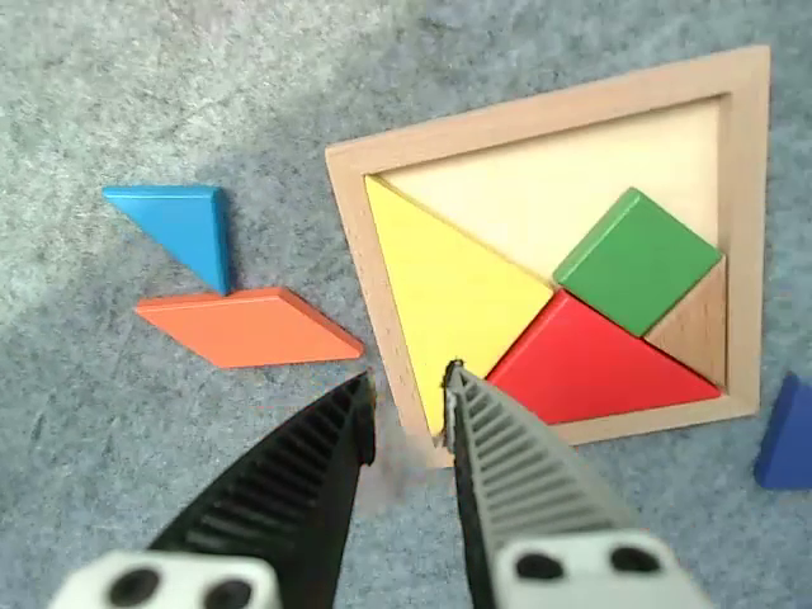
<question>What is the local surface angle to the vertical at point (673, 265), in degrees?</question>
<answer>89</answer>
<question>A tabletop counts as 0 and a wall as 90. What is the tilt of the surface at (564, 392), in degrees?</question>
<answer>3</answer>
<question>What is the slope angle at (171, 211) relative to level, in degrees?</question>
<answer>2</answer>
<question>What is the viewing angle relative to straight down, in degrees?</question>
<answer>24</answer>
